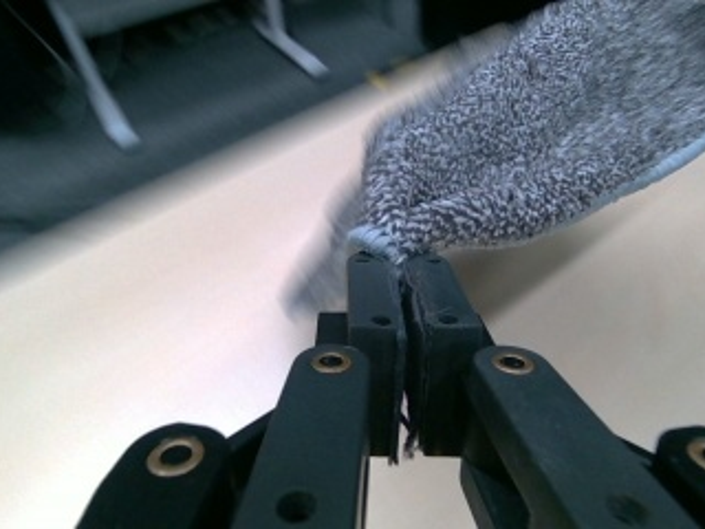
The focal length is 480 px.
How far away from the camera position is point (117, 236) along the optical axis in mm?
367

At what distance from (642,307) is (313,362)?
1.002ft

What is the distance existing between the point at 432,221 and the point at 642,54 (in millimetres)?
113

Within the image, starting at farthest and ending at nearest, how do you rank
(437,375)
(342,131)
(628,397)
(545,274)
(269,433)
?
(342,131) → (545,274) → (628,397) → (437,375) → (269,433)

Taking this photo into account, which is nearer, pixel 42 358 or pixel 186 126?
pixel 42 358

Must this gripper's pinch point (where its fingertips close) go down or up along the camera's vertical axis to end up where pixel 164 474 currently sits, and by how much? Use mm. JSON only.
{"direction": "down", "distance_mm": 17}

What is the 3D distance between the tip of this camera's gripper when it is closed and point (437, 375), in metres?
0.036

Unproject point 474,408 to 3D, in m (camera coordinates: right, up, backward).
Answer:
(0.019, -0.023, -0.074)

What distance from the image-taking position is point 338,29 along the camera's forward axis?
196.3cm

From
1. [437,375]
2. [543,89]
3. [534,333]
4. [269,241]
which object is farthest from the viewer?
[269,241]

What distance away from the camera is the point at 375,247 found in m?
0.115

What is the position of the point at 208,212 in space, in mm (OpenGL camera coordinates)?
(-115, 41, -381)

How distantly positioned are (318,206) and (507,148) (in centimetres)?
24.1

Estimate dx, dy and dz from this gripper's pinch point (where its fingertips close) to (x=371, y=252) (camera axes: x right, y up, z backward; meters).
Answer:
(-0.005, 0.010, -0.002)

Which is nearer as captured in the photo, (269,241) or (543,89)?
(543,89)

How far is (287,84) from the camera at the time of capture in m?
1.699

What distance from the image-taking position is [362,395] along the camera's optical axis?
66 millimetres

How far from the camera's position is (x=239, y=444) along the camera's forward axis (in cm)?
6.7

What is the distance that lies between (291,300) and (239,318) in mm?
36

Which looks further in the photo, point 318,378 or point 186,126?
point 186,126

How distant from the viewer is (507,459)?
62mm

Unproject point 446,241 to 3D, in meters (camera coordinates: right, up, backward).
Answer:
(0.023, 0.006, -0.119)

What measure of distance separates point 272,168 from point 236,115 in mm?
1283

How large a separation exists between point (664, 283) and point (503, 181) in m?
0.249

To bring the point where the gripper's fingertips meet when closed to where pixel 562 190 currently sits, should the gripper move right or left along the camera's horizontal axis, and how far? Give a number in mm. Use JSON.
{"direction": "right", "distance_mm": 47}

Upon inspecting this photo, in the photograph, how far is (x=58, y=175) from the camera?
1404 mm

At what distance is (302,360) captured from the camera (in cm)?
7.3
